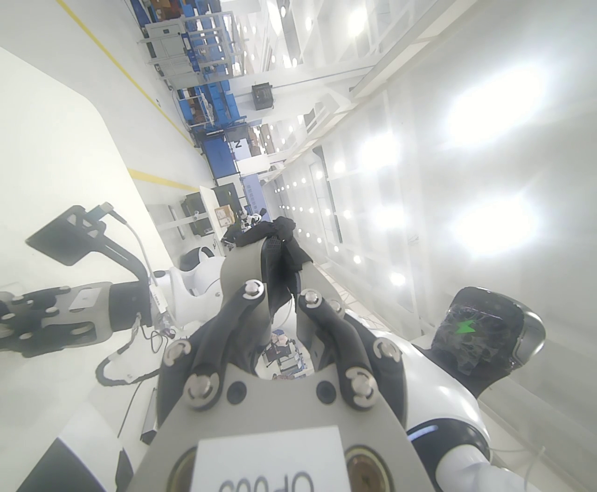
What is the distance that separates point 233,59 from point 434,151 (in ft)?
15.900

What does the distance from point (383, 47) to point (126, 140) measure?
515.6 centimetres

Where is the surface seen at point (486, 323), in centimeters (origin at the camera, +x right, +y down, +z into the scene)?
(48.0, 19.1, 49.9)

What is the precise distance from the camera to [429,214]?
4.167 m

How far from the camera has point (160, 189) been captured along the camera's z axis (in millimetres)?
2678

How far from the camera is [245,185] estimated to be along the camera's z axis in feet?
22.846

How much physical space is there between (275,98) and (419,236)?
5.356 m

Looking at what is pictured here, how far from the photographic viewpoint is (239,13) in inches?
172.67

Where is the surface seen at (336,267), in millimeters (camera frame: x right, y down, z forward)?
(1818, 832, 7541)

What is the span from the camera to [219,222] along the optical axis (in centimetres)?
252.5

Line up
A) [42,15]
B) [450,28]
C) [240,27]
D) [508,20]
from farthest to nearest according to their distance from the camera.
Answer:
1. [240,27]
2. [450,28]
3. [508,20]
4. [42,15]

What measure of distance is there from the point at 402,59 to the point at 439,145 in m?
1.833

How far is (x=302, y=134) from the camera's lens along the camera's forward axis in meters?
7.157

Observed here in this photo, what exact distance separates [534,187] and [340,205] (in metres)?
4.237

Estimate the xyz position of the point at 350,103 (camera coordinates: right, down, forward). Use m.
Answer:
(1.642, -3.671, 5.415)

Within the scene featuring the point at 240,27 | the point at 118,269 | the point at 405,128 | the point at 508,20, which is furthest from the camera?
the point at 240,27

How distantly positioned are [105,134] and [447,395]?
3.650 ft

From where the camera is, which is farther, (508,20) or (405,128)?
(405,128)

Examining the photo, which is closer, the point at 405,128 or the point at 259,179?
the point at 405,128

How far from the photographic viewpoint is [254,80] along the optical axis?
5435 mm

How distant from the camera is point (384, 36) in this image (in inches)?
164.58

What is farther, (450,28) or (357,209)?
(357,209)

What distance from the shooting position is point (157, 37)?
13.073 ft
